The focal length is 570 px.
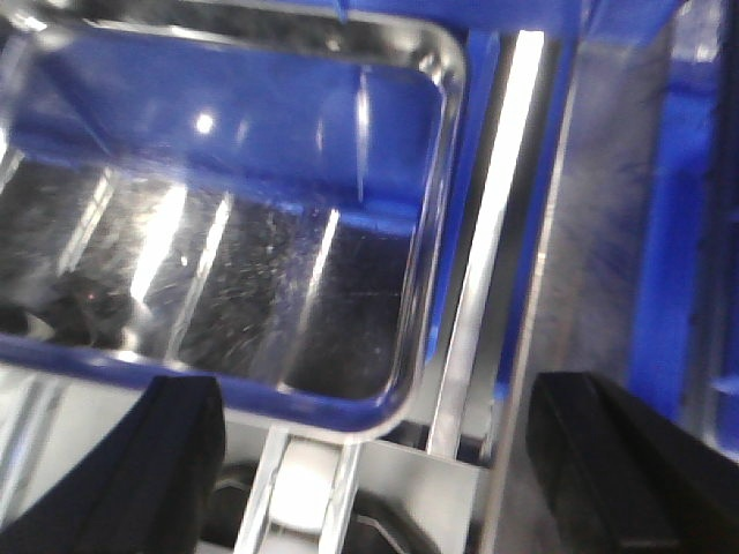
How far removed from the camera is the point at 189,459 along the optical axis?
3.84 inches

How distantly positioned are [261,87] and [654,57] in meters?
0.189

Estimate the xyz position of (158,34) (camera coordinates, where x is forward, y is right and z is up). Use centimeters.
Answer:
(29.5, -10.7, 11.5)

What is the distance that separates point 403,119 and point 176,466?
238 millimetres

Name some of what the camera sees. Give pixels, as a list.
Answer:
- tray [231, 266]

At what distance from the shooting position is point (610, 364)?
8.73 inches

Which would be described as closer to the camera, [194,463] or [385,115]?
[194,463]

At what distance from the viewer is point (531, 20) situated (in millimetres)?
266

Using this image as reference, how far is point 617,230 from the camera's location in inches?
9.20

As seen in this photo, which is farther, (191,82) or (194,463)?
(191,82)

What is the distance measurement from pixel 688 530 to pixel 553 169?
0.189 meters

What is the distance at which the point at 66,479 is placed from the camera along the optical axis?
3.27 inches

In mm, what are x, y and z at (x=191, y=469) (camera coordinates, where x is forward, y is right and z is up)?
(98, -30, -36)

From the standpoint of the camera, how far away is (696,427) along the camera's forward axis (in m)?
0.223

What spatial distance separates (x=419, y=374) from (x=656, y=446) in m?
0.161

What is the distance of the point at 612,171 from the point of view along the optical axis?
9.49 inches

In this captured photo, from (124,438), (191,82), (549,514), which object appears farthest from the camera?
(191,82)

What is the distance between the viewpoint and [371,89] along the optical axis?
0.959ft
